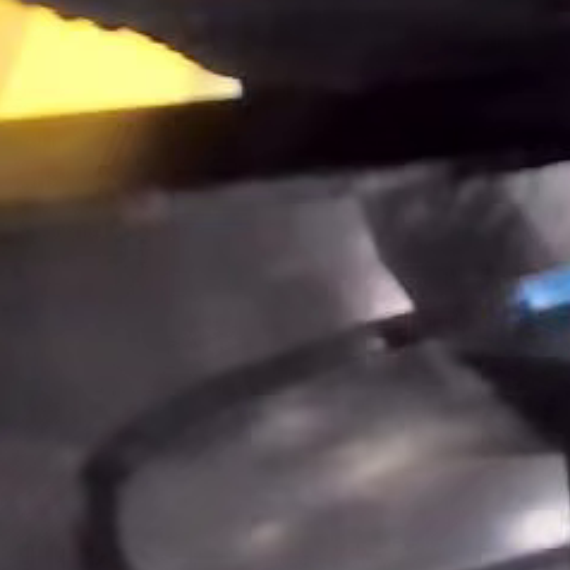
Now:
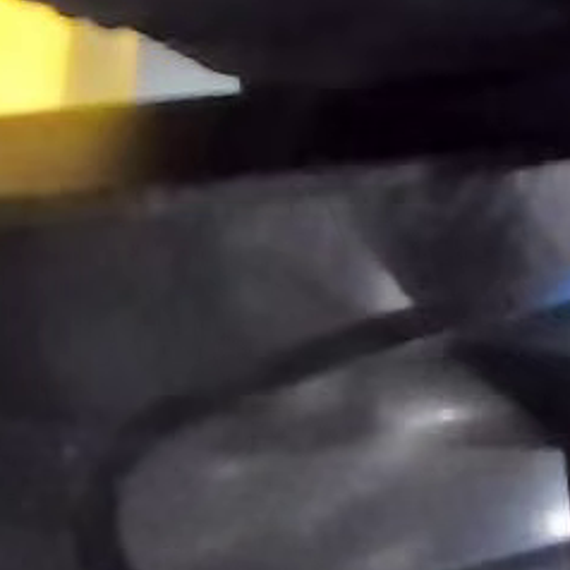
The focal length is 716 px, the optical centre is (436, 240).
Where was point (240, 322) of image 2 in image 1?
moved
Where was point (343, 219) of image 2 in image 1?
moved
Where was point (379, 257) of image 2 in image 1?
moved
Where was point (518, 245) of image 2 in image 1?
moved
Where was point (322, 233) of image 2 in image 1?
moved
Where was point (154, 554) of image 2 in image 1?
moved
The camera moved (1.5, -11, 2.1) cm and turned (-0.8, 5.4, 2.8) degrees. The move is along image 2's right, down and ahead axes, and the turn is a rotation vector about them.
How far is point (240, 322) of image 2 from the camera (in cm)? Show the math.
Match in image 1: it moved, so can't triangulate
Depth by eye ≈ 8.7 cm
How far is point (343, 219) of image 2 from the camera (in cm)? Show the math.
Match in image 1: it moved, so can't triangulate
Depth by eye ≈ 8.5 cm
